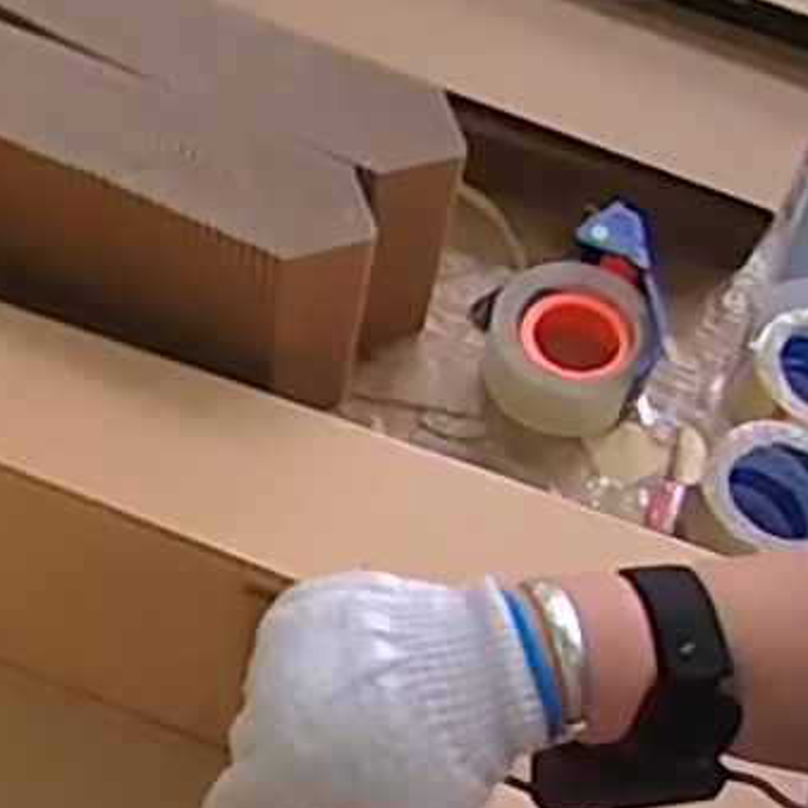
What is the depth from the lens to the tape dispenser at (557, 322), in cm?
92.5
